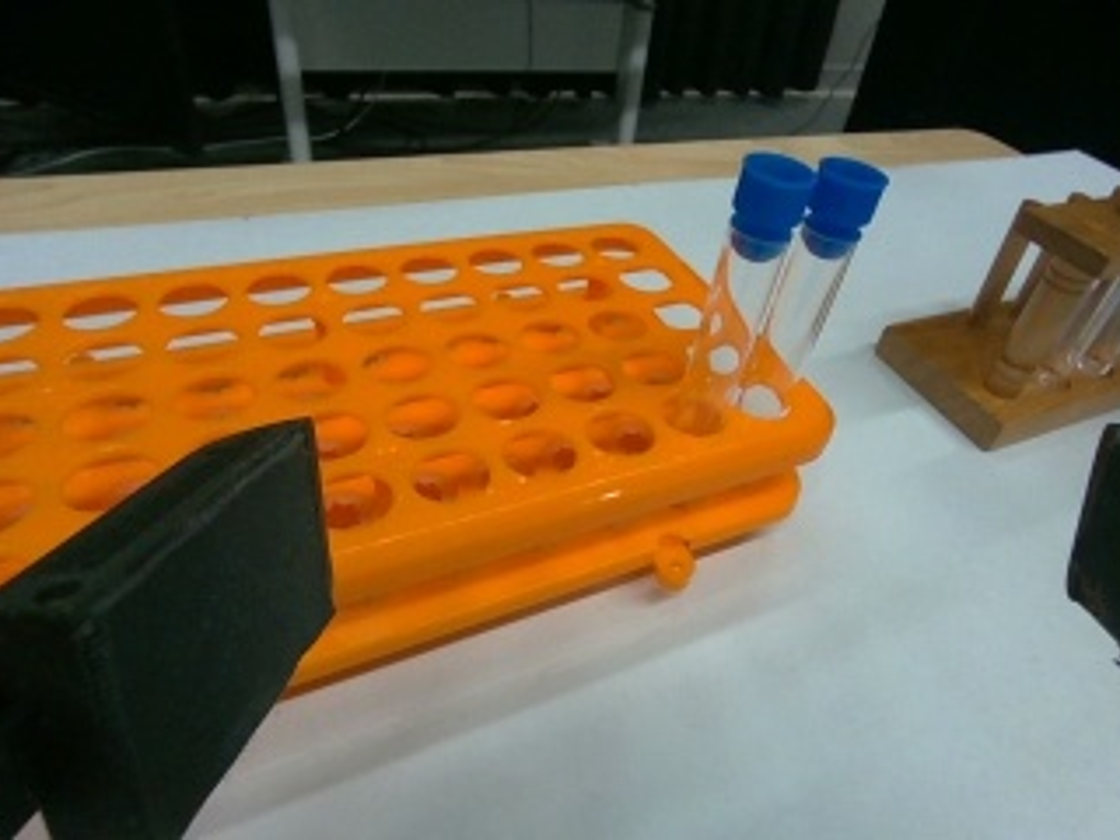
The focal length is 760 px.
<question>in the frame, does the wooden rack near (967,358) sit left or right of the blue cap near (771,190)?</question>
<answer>Right.</answer>
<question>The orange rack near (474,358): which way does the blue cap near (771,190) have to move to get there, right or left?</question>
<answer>Left.</answer>
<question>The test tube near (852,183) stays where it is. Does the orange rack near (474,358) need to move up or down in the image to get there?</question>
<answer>Up.</answer>
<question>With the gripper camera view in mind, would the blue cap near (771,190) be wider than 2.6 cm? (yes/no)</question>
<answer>No.</answer>
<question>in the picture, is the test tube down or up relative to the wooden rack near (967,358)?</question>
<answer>Up.</answer>
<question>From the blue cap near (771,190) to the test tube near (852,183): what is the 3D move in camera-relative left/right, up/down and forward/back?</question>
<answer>2.0 cm right, then 0.6 cm up, then 1.3 cm forward.</answer>
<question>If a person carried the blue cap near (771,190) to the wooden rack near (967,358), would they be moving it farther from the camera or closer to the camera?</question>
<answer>Farther.</answer>
